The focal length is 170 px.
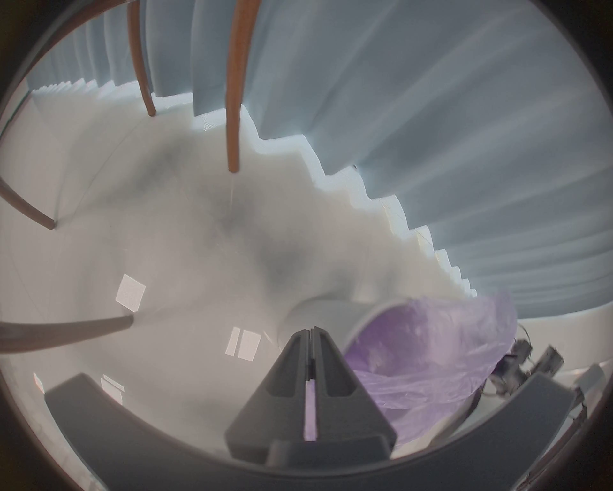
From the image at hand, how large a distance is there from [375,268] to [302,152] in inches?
16.40

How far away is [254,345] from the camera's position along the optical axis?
0.318 metres

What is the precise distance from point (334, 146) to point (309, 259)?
11.41 inches

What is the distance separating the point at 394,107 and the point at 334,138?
16.8 centimetres

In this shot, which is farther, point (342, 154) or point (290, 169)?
point (290, 169)

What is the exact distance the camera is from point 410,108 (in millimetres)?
238

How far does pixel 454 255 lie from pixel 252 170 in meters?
0.909

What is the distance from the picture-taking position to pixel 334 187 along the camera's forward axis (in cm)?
48.3

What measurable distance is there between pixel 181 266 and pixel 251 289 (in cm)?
15.6

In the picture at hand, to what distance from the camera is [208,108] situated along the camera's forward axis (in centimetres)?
30.0

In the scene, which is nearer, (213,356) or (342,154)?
(213,356)

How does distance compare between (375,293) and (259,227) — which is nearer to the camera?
(259,227)

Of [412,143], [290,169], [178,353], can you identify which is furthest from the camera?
[290,169]

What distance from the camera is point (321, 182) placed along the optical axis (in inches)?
18.33

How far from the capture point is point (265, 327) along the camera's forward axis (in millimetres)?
336

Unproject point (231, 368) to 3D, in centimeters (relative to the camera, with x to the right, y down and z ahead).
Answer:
(-15.9, 26.0, 28.4)

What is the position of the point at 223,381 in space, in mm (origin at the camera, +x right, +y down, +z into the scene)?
(-176, 290, 268)

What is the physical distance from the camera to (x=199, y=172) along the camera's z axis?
0.332 m

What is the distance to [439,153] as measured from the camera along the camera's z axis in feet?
0.887

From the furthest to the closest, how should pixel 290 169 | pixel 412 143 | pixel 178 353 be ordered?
1. pixel 290 169
2. pixel 412 143
3. pixel 178 353

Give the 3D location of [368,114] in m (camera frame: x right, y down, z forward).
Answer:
(0.123, -0.261, 0.262)

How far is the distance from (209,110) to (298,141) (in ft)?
0.882

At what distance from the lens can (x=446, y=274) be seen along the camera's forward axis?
0.682 m
